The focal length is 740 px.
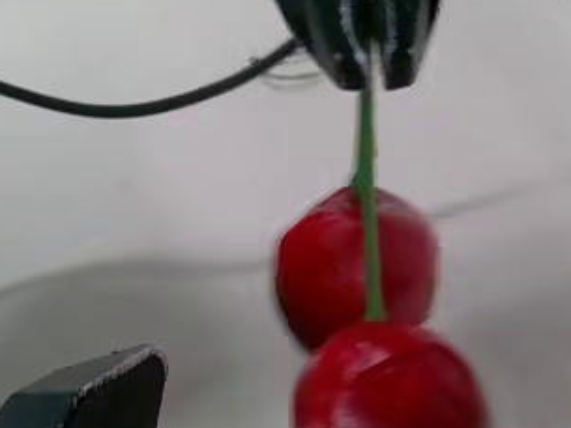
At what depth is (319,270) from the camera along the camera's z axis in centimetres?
10.3

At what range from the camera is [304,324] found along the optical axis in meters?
0.106

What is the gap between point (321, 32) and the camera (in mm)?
82

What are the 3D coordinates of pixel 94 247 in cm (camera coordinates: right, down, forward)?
(-8.7, 1.7, 34.8)

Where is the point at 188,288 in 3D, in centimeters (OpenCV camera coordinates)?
(-4.2, 3.3, 32.4)

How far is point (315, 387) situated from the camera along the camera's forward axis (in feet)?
0.272

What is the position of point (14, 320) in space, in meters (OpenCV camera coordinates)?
(-0.117, 0.047, 0.326)

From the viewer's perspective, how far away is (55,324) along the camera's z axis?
0.321 meters

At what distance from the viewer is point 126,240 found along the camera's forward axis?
348mm

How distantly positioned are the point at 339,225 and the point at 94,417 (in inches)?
1.72

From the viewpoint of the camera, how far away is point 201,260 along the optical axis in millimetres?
334

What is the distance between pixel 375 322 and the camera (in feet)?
0.289

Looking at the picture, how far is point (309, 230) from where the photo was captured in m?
0.107
